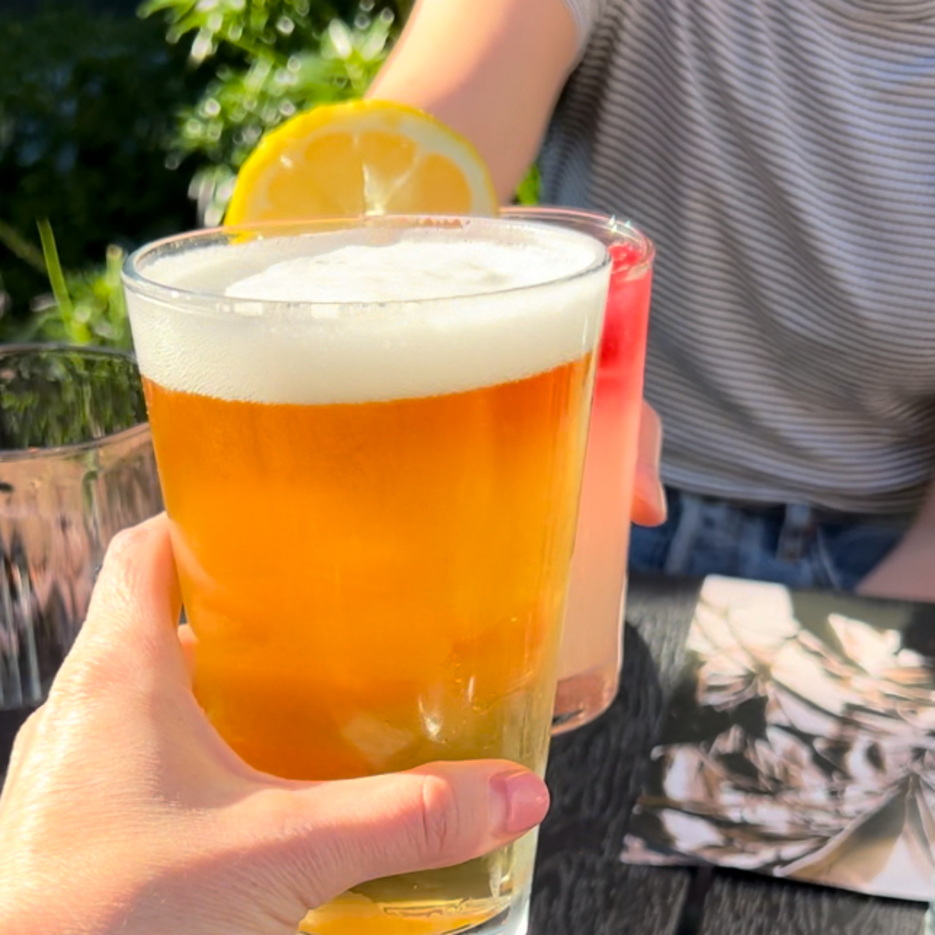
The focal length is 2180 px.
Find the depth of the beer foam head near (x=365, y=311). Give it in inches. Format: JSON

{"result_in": 15.0}

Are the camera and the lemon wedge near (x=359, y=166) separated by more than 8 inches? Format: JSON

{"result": true}

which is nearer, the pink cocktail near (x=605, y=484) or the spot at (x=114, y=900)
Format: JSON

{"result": "spot at (x=114, y=900)"}

